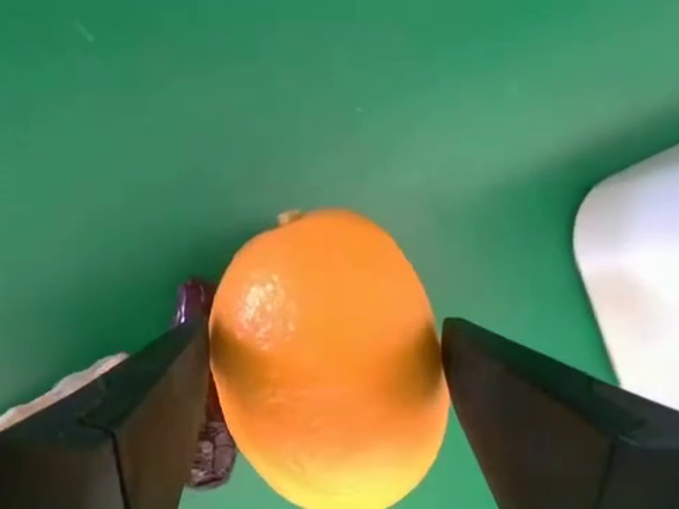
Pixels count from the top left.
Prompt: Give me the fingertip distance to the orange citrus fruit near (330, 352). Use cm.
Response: I estimate 1.6 cm.

